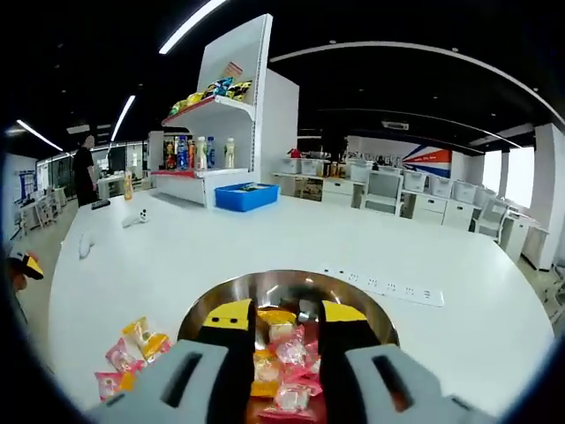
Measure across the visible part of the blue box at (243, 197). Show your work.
Physical size: about 31.4 cm
Opposite edges: (215, 199), (278, 195)
Size in pixels = sqrt((278 - 215)^2 + (199 - 195)^2) = 63 px
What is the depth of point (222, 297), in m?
0.19
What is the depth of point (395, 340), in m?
0.12
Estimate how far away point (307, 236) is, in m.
0.57
